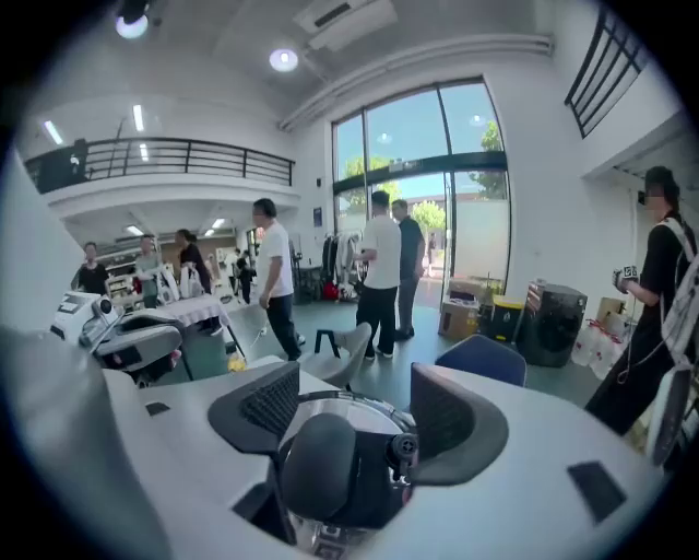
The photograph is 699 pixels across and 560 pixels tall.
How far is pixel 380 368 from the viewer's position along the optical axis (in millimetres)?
1810

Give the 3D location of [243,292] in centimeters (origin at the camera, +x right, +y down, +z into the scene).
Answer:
(-348.5, 30.8, 464.9)

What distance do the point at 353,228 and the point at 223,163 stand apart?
3738mm

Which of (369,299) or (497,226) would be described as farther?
(497,226)

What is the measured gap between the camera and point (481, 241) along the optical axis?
2534 millimetres

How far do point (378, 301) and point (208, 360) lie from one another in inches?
99.58

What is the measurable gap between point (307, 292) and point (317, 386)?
13.392 ft

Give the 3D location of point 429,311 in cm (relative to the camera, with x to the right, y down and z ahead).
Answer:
(161.9, 59.9, 328.0)

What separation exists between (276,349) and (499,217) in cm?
427.7

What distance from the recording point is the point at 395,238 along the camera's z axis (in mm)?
1623

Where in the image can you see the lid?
(347,410)

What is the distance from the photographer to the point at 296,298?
14.316 feet

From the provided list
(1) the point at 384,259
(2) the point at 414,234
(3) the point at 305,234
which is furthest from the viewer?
(3) the point at 305,234

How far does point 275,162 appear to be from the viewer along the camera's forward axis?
398.4 cm

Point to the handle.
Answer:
[315,465]

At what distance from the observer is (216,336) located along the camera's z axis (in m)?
2.474

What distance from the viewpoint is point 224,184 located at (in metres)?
2.827

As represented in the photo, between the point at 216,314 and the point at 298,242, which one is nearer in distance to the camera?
the point at 216,314

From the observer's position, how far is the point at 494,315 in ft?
6.489
